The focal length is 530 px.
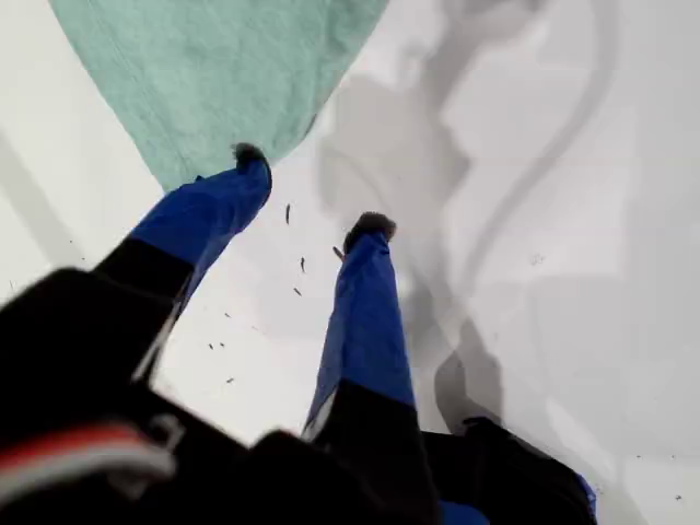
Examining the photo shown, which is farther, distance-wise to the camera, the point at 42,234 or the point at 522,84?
the point at 42,234

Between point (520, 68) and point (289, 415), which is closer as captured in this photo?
point (520, 68)

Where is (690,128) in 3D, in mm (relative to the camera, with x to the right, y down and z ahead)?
(141, -55, 222)

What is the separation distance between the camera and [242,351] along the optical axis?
1.148 ft

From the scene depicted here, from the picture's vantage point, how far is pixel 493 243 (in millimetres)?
276

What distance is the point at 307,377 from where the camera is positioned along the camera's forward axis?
341 mm

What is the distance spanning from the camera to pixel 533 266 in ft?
0.880

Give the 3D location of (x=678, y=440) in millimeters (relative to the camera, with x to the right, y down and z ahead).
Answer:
(160, 85, 260)

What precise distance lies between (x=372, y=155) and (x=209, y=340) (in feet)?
0.541

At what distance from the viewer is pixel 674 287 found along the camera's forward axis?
23.9 cm

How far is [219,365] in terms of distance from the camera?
0.358m

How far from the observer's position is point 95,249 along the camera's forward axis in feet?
1.184

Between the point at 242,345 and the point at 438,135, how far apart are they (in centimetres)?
18.1

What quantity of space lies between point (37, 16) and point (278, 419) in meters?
0.289

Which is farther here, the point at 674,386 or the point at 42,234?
the point at 42,234

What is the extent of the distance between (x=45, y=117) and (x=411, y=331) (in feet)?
0.871

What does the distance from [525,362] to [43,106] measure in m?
0.328

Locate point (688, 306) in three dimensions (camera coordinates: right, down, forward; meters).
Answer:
(0.151, 0.019, 0.239)

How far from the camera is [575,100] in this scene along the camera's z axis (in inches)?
9.34

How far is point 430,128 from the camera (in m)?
0.274

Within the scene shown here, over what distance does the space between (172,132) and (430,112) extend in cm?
15.1
